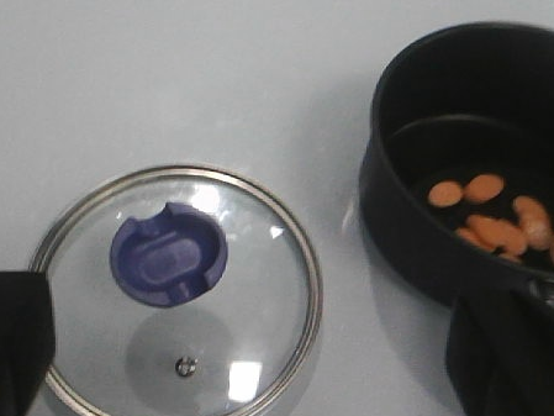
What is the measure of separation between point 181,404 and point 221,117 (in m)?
0.197

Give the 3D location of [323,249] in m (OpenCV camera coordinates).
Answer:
(0.029, 0.026, 0.384)

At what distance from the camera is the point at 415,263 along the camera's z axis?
34.5cm

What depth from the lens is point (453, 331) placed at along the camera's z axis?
109 millimetres

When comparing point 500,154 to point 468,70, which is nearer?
point 468,70

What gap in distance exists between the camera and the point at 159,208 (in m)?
0.391

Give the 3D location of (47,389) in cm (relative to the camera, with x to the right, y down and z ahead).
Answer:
(-12.5, 9.9, 33.3)

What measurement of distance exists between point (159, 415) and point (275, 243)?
12.1cm

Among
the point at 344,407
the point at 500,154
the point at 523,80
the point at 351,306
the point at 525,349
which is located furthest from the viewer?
the point at 500,154

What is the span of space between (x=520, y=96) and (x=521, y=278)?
0.162 metres

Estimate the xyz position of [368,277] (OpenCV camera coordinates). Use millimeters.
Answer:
(56, 42, 376)

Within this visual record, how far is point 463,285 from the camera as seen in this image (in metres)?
0.329

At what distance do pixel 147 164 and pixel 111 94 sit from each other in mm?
68

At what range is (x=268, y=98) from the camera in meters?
0.441

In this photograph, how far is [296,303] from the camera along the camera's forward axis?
36.5 cm

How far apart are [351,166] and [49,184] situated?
20.2 centimetres

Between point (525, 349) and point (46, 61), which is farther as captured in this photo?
point (46, 61)

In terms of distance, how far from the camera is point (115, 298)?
36.0cm

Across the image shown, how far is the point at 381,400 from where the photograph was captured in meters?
0.341

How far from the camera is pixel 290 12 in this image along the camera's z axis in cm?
48.5

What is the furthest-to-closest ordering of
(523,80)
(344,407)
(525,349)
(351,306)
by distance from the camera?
(523,80)
(351,306)
(344,407)
(525,349)

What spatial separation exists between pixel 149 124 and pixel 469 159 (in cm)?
22.4
